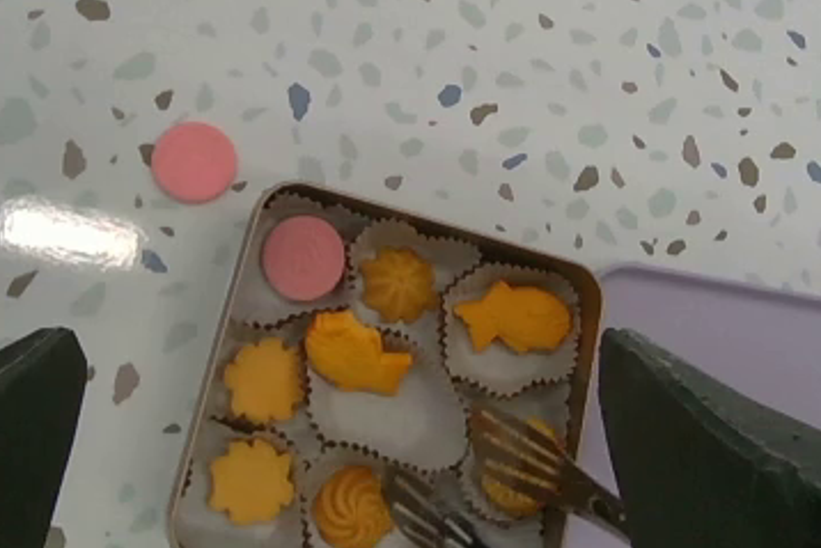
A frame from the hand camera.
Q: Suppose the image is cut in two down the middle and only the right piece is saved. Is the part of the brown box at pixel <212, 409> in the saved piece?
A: No.
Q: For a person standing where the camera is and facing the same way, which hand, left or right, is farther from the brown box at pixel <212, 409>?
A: Right.
